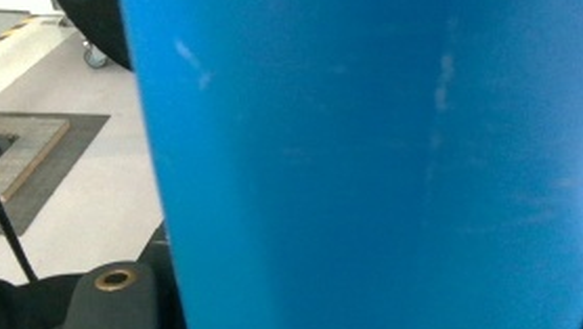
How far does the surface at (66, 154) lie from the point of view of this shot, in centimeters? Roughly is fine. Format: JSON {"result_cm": 143}
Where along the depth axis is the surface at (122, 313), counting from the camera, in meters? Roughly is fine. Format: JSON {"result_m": 0.07}
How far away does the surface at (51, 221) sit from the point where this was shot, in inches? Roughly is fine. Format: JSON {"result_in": 46}
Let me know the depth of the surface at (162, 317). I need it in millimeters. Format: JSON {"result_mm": 75}
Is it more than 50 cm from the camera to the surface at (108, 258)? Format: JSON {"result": true}
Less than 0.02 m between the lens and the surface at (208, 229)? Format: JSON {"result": false}
